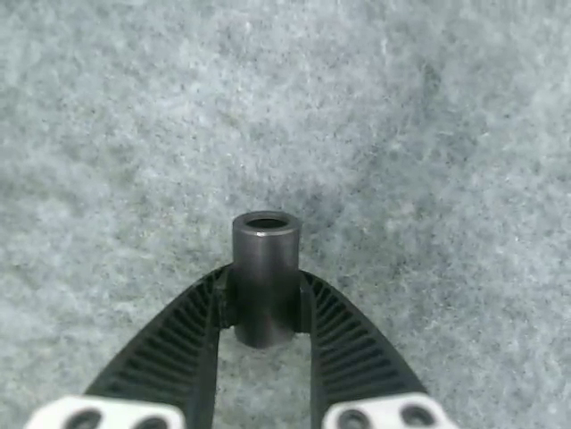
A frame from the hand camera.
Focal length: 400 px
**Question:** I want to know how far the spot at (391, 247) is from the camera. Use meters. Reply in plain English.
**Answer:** The distance between the lens and the spot at (391, 247) is 0.145 m.

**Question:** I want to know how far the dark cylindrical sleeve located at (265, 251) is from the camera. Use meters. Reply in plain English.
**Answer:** The distance between the lens and the dark cylindrical sleeve located at (265, 251) is 0.108 m.

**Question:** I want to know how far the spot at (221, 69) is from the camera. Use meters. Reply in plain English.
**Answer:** The distance between the lens and the spot at (221, 69) is 0.136 m.

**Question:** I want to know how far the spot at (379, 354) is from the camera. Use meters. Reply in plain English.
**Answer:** The distance between the lens and the spot at (379, 354) is 0.091 m.

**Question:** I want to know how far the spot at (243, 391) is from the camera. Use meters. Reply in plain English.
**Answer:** The distance between the lens and the spot at (243, 391) is 0.133 m.

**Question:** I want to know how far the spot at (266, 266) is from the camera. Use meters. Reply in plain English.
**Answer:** The distance between the lens and the spot at (266, 266) is 0.110 m.

